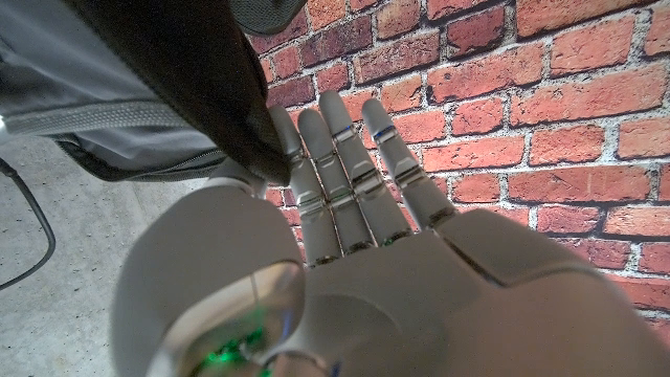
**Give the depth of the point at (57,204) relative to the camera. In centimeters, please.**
63.2 centimeters

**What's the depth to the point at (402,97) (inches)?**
20.0 inches

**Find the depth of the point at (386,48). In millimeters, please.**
497 millimeters

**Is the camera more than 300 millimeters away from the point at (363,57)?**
Yes

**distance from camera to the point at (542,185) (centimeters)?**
44.6 centimeters

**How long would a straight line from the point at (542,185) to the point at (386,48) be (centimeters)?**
39.7 centimeters

